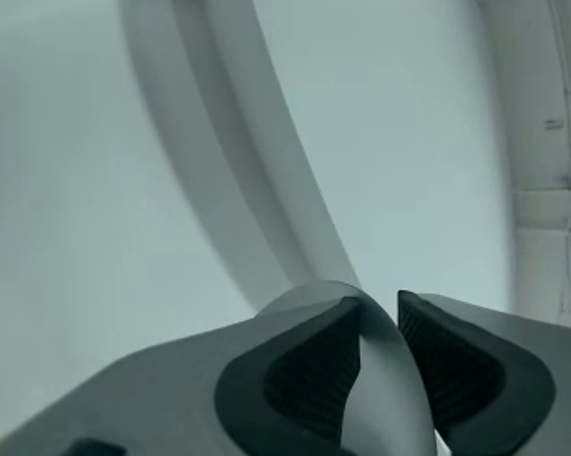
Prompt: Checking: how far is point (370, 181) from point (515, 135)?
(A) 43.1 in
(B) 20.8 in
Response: (A) 43.1 in

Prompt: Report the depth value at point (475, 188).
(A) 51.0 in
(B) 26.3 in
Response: (B) 26.3 in

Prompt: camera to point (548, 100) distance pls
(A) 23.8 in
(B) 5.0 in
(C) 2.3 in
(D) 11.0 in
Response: (A) 23.8 in

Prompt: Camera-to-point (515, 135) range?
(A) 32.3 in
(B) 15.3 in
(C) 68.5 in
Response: (A) 32.3 in

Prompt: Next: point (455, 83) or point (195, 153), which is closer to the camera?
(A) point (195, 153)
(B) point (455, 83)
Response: (A) point (195, 153)

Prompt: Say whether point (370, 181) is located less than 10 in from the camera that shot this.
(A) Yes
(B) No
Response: (B) No

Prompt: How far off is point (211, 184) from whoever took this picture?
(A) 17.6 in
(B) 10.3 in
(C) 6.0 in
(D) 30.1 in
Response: (A) 17.6 in

